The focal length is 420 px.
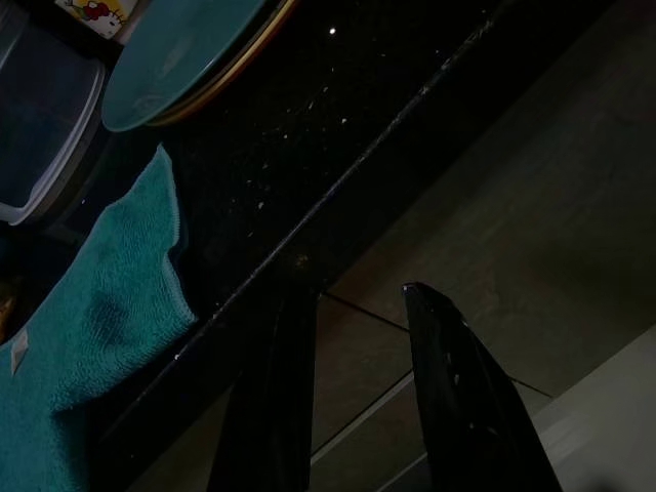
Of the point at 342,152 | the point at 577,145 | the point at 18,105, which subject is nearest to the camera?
the point at 342,152

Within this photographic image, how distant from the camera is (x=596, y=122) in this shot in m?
0.231

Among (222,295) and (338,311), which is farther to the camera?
(338,311)

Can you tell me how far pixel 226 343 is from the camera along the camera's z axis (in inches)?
7.24

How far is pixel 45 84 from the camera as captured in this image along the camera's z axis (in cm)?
43.9

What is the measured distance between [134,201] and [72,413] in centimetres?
13.2

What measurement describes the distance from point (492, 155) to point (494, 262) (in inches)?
4.26

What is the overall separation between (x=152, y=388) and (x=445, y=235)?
17.5 cm

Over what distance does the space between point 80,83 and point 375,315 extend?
0.422 m

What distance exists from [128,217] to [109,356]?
0.104 meters

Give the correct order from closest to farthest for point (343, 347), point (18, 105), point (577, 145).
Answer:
point (577, 145) → point (343, 347) → point (18, 105)

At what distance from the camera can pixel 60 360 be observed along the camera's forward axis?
200 mm

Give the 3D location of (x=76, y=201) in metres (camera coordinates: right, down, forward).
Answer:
(-0.247, -0.035, 0.415)

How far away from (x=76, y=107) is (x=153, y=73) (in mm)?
201

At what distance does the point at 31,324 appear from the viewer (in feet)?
0.899

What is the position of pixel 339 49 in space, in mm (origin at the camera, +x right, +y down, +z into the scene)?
(7, -86, 192)

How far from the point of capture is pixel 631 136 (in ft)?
0.842

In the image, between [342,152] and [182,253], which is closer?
[342,152]

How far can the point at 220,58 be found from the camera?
0.709ft

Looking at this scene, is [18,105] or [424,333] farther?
[18,105]

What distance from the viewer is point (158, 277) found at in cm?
20.4

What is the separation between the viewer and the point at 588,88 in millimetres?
209

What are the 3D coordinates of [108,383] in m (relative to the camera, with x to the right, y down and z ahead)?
(-0.099, 0.067, 0.189)
